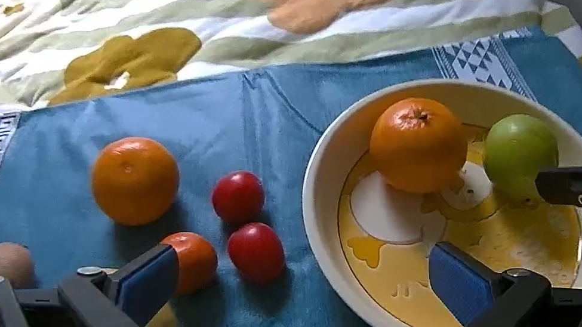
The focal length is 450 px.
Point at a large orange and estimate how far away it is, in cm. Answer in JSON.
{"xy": [133, 175], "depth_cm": 25.6}
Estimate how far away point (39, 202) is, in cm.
29.5
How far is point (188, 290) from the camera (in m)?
0.236
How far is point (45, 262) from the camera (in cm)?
26.2
